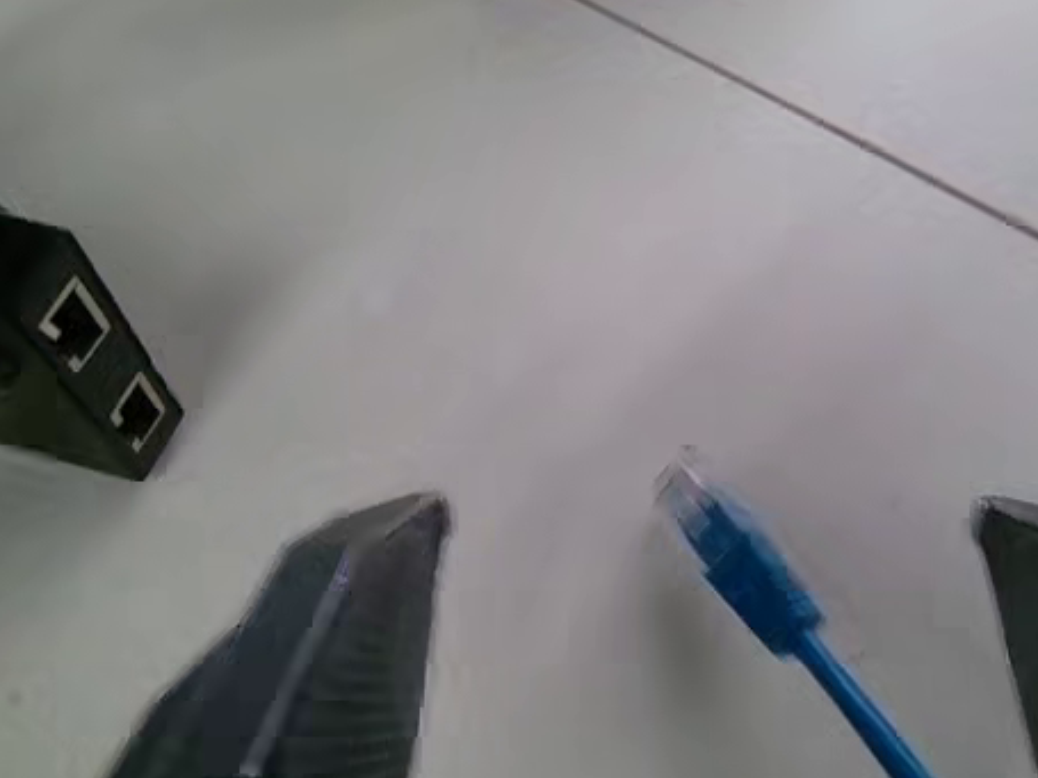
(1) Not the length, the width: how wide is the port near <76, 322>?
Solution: Around 1.0 cm.
